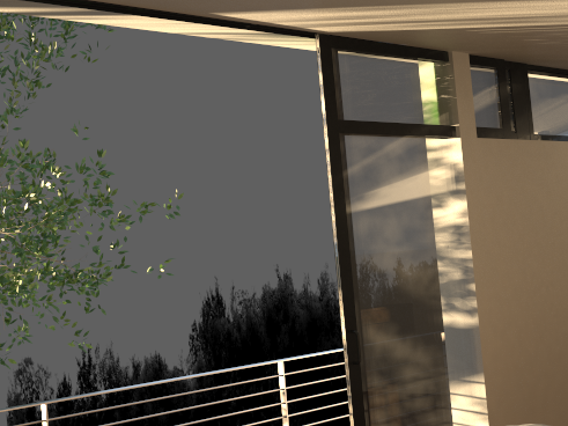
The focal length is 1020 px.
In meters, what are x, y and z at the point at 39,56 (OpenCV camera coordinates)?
(-2.16, -1.39, 8.96)

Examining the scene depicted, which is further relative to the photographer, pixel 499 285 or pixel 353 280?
pixel 499 285

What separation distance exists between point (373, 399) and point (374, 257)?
0.71 m

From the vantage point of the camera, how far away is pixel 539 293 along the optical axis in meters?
6.26

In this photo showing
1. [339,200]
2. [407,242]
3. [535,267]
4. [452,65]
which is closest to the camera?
[339,200]

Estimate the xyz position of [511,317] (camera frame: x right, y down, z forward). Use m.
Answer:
(1.33, 0.61, 6.02)

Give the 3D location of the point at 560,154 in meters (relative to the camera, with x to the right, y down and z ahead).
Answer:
(1.76, -0.37, 6.59)

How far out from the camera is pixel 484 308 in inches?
230

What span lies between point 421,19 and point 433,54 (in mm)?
1299

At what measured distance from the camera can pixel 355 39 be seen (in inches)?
209

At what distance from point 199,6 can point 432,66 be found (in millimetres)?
1933

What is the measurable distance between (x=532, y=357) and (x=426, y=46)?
1.96 m

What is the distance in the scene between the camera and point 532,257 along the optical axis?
624 cm

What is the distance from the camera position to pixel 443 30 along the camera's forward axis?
193 inches

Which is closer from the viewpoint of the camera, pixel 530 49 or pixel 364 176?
pixel 364 176

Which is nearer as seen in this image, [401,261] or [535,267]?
[401,261]

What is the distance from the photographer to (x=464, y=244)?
582 centimetres

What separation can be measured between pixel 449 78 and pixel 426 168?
599 millimetres

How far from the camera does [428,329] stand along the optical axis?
18.1 feet

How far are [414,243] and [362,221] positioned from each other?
43cm

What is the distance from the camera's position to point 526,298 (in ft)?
20.2

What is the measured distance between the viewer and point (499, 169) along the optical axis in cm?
608

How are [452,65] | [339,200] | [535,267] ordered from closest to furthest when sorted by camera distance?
1. [339,200]
2. [452,65]
3. [535,267]
